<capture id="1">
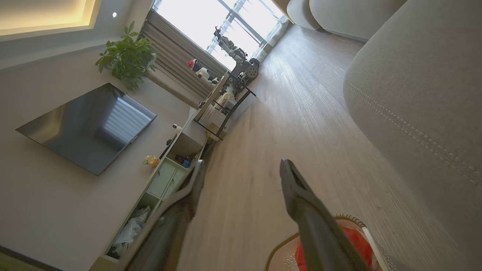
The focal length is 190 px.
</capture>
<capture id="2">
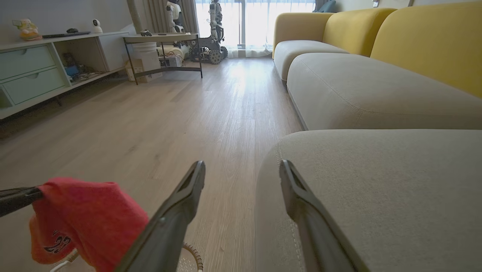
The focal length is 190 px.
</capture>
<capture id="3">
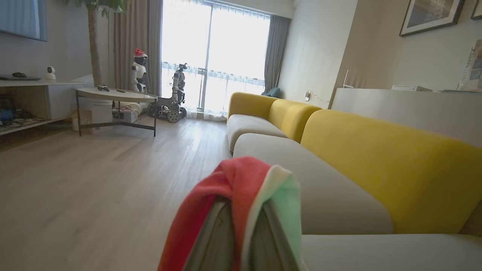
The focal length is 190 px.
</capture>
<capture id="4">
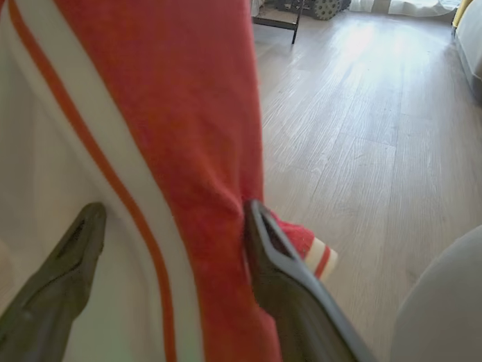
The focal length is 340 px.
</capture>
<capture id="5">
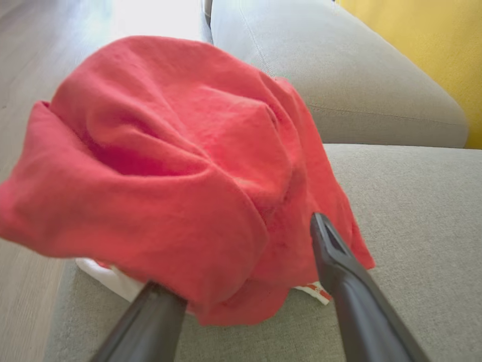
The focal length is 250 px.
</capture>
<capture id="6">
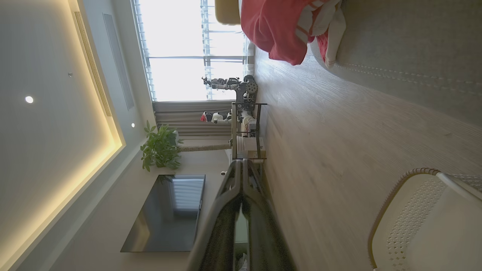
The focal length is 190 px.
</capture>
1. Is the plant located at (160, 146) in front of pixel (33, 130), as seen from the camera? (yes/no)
No
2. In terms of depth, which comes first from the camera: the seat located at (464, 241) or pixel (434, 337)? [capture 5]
Pixel (434, 337)
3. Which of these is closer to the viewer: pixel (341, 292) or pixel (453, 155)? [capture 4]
Pixel (341, 292)
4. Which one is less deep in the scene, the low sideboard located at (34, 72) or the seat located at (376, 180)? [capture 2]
The seat
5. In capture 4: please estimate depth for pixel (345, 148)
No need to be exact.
Approx. 1.2 m
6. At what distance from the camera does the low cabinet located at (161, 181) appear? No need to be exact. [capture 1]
Approx. 1.8 m
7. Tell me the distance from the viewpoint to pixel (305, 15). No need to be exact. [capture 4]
Approx. 3.1 m
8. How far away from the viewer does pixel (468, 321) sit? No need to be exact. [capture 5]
Approx. 0.2 m
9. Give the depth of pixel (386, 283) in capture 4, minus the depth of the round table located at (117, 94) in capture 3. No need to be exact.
-1.2 m
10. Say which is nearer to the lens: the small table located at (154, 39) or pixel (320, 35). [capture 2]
The small table located at (154, 39)
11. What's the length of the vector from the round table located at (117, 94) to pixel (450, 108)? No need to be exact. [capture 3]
Approx. 2.6 m
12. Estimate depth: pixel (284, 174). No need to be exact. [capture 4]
Approx. 1.1 m
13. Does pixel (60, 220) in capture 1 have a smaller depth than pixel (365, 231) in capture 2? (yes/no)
No
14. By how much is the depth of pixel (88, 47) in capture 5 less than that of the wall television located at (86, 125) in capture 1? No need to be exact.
0.8 m
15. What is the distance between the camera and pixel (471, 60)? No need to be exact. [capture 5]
Approx. 0.6 m
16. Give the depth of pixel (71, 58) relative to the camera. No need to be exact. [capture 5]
Approx. 1.2 m
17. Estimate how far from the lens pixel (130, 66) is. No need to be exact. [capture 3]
Approx. 3.3 m
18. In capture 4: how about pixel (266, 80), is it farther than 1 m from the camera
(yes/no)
Yes
